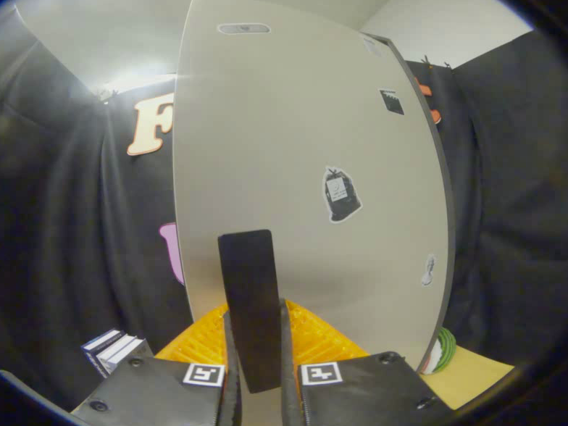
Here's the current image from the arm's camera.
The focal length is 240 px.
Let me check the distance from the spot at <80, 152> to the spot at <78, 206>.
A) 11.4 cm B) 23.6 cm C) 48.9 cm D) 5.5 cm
B) 23.6 cm
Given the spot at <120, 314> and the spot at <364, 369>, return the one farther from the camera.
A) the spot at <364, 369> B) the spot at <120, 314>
B) the spot at <120, 314>
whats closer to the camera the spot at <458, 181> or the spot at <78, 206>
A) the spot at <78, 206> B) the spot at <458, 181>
A) the spot at <78, 206>
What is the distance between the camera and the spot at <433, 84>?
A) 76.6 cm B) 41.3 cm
A) 76.6 cm
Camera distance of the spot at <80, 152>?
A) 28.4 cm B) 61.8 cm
B) 61.8 cm
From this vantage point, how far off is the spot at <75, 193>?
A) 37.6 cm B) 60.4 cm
B) 60.4 cm
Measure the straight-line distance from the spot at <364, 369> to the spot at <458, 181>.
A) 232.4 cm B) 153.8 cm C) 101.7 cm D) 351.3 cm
C) 101.7 cm
